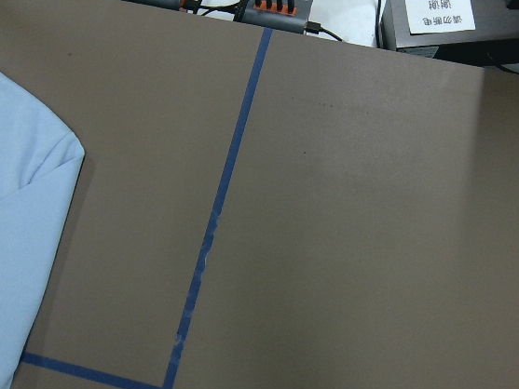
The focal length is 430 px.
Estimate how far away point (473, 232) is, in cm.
44.1
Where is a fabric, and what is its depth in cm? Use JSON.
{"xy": [42, 153], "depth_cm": 47.2}
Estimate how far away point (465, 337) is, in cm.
41.9
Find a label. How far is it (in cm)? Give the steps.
Pixel: (445, 13)
Endpoints: (407, 17), (471, 11)
Size in the image = sqrt((471 - 407)**2 + (17 - 11)**2) = 64 px
Real size ~ 7.9 cm
Distance from the camera = focal length * real size / size in the image = 430 * 7.9 / 64 = 53.1 cm
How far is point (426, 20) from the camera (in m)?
0.53
